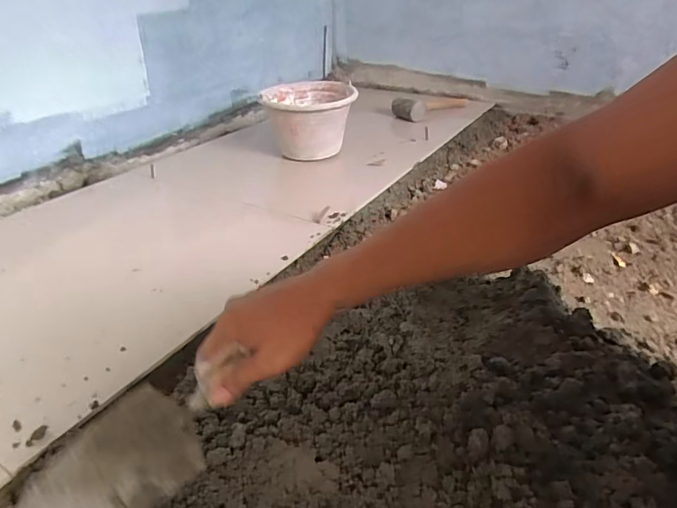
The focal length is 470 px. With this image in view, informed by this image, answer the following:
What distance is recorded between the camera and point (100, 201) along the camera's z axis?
1088 mm

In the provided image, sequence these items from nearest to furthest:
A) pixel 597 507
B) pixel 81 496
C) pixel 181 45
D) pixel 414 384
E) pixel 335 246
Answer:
pixel 81 496 → pixel 597 507 → pixel 414 384 → pixel 335 246 → pixel 181 45

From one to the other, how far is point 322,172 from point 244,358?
0.902m

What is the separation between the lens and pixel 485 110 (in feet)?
5.644

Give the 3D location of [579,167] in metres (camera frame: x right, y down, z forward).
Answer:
(0.177, -0.063, 0.343)

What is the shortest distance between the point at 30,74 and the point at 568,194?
4.063 ft

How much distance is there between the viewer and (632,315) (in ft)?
2.420

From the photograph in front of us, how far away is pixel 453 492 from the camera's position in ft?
1.435

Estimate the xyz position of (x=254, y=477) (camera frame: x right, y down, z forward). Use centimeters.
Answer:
(-8.2, 21.7, 45.2)

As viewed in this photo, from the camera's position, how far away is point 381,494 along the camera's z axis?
0.432 meters

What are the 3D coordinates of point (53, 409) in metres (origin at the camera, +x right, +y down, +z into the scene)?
(-0.318, 0.174, 0.523)

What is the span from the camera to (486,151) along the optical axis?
1.423 m

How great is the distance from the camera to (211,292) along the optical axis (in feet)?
4.245

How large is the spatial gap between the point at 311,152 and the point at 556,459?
886 mm

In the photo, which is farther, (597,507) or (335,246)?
(335,246)

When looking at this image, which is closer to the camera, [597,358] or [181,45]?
[597,358]

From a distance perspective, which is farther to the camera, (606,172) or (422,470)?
(422,470)

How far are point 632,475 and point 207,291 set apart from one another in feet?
3.524

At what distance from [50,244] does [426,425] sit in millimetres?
944

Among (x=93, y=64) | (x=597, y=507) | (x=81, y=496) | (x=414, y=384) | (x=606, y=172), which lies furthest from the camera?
(x=93, y=64)

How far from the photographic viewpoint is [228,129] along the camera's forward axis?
4.908 feet

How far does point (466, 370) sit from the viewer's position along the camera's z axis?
532 millimetres

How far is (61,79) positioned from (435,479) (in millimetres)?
1217
